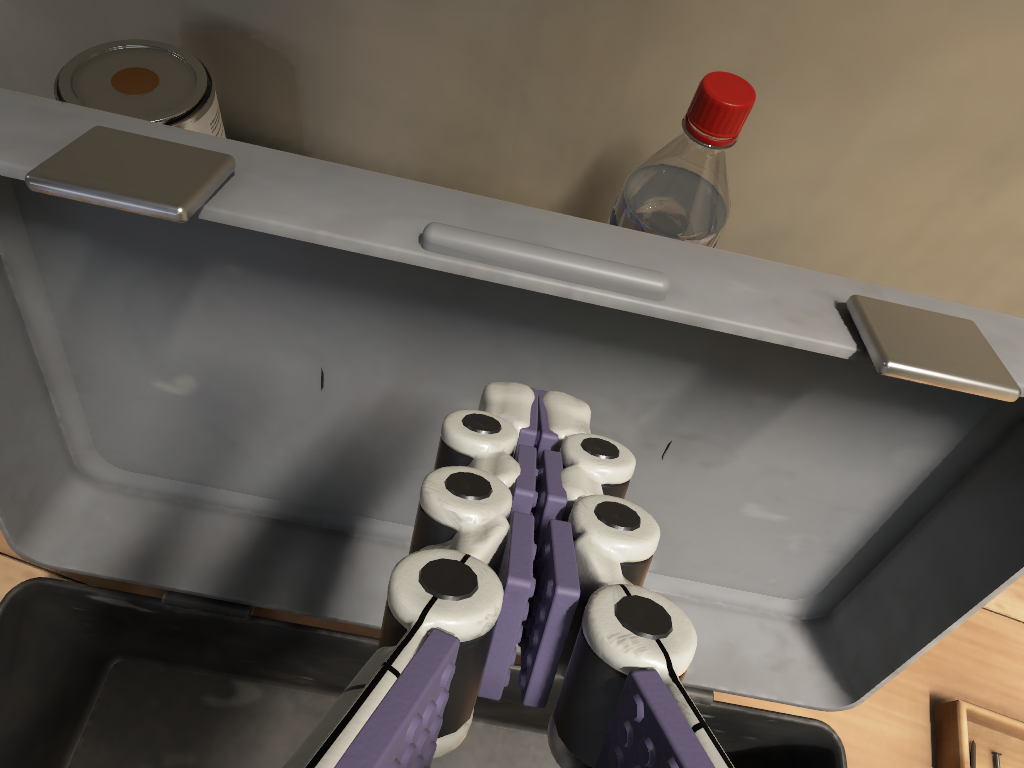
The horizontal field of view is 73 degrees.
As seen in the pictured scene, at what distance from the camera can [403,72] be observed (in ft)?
1.844

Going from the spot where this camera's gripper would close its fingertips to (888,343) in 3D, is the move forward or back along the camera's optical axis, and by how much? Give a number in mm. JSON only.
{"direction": "forward", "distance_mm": 40}

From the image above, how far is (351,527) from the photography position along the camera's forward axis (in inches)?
13.96

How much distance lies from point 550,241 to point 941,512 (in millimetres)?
219

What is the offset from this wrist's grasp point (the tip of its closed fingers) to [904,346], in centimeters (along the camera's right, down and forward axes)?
(10.4, -2.7, 4.1)

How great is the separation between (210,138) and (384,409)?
128 millimetres

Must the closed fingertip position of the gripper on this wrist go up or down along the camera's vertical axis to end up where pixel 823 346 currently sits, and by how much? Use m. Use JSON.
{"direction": "up", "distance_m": 0.028}

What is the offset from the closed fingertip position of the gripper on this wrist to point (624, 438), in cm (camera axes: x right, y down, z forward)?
(4.5, 0.6, 14.9)

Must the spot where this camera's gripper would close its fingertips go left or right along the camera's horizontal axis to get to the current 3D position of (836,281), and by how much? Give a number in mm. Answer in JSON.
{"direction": "right", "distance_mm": 103}

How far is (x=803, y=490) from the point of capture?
12.17 inches

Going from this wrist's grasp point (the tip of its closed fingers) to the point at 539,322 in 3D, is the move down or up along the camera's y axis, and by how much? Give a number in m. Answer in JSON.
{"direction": "up", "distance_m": 0.040}

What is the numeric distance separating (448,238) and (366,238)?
22 millimetres

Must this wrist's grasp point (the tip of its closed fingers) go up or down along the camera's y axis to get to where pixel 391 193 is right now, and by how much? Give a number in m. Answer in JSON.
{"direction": "up", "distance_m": 0.075}

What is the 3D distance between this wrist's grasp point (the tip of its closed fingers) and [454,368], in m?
0.137

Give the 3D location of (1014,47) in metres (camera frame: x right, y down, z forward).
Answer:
(0.306, -0.205, 0.421)

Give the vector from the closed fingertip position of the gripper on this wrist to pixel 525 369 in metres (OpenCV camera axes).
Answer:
(0.002, -0.023, 0.129)

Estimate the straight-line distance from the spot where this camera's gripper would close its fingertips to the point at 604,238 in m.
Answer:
0.095

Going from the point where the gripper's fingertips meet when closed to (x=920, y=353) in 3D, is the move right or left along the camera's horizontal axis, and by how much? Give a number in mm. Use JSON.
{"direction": "right", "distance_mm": 108}

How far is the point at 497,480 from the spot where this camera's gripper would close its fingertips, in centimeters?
3.4

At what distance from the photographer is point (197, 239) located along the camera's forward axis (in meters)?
0.251
